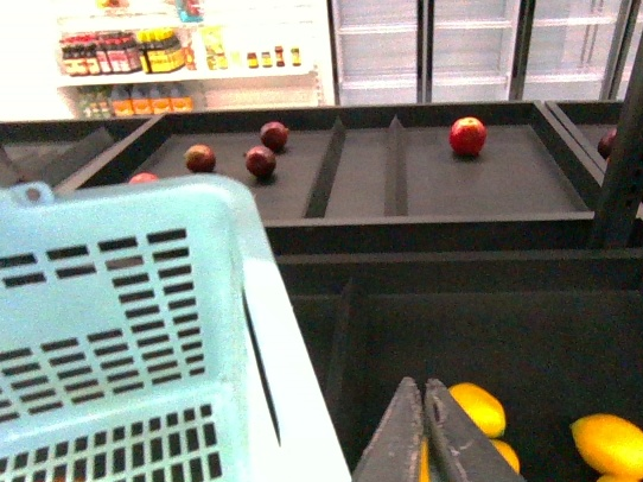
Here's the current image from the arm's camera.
Q1. The basket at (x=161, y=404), left of the hand or right of it?
A: right
B: left
A1. B

Q2. What's the approach distance from the fingertips to the basket?
A: 21 cm
B: 11 cm
A2. A

Q3. I'd like to know the vertical offset, gripper frame, from my fingers' line to the basket.
A: down: 20 cm
B: up: 20 cm
A3. A

